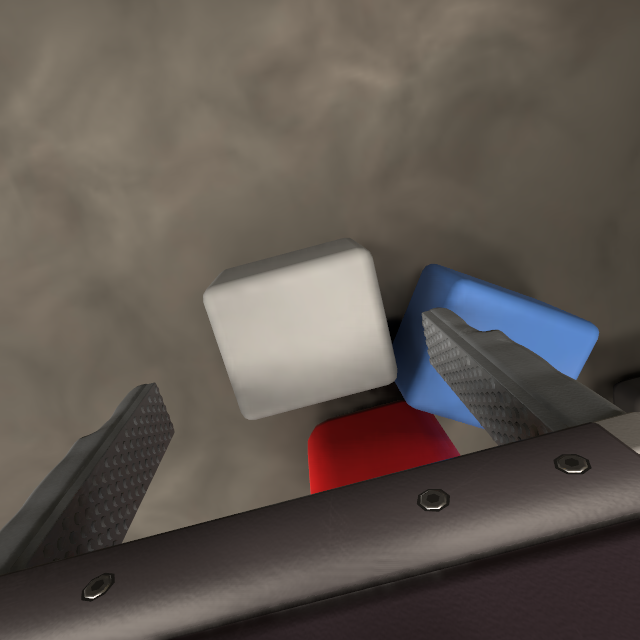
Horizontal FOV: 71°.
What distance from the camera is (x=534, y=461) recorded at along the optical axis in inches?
2.64

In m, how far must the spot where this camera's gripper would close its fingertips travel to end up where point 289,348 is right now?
0.013

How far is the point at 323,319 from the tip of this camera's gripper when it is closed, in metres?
0.026

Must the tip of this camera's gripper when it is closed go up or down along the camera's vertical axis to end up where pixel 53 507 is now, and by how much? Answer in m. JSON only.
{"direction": "down", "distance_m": 0.024}

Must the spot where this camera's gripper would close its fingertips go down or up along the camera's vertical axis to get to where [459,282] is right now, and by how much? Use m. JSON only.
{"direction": "up", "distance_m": 0.038}

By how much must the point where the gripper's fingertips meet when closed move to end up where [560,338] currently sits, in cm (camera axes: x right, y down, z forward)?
(11.8, -1.4, 1.6)

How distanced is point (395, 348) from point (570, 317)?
84 millimetres

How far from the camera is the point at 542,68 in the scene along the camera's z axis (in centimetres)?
22.1

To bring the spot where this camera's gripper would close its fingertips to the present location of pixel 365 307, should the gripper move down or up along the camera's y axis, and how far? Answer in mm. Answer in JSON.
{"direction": "up", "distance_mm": 27}

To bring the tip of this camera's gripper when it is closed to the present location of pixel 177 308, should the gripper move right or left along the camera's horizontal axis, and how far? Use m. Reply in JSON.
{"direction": "left", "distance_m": 0.067}

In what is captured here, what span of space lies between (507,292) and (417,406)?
0.215 ft

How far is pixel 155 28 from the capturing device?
0.672 feet

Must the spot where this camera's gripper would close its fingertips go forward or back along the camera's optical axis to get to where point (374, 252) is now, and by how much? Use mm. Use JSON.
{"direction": "forward", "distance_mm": 56}

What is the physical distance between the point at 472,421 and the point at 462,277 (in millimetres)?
68

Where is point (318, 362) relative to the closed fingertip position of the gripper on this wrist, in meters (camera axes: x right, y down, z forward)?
(0.009, -0.003, 0.012)

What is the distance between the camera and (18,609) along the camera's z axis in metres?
0.065

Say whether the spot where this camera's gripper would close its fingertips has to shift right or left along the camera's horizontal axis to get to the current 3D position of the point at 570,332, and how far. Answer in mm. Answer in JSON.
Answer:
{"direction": "right", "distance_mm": 122}

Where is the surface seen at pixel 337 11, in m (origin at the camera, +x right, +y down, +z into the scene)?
(0.008, -0.144, 0.208)

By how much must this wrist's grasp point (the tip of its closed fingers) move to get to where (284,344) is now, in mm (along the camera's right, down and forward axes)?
(-5, -11, 8)

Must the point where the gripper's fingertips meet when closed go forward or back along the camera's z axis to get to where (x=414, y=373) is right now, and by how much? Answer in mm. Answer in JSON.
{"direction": "forward", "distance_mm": 22}
